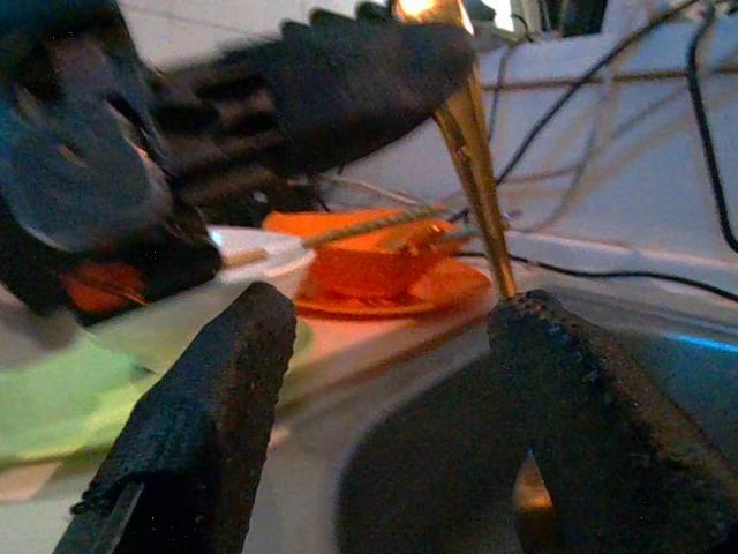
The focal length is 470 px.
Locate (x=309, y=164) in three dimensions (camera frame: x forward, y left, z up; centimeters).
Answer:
(9.8, 1.2, 2.3)

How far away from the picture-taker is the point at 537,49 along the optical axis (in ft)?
1.530

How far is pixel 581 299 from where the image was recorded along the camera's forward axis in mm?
415

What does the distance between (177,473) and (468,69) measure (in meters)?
0.095

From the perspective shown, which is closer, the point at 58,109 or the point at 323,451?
the point at 58,109

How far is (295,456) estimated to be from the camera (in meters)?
0.207

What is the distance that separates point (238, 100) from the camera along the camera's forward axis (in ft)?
0.300

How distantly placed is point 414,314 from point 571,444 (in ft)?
0.999

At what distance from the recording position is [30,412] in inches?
8.55

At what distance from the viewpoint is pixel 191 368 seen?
0.229 feet

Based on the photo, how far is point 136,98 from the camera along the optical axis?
0.085 meters

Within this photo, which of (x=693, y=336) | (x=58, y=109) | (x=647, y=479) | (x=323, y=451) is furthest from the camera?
(x=693, y=336)

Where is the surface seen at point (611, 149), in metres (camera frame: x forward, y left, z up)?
(0.439, -0.234, 0.117)

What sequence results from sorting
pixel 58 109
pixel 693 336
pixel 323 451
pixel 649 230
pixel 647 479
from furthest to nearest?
pixel 649 230
pixel 693 336
pixel 323 451
pixel 58 109
pixel 647 479

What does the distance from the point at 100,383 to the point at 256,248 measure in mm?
117

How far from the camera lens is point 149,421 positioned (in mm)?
62

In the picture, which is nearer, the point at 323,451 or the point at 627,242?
the point at 323,451

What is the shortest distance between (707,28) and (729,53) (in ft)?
0.085

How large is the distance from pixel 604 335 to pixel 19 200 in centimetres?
10.3

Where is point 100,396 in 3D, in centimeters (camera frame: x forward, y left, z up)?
(23.2, 13.4, -6.3)

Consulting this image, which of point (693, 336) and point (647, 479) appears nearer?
point (647, 479)

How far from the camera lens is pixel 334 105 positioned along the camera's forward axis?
92mm

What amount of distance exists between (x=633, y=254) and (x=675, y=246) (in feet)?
0.114
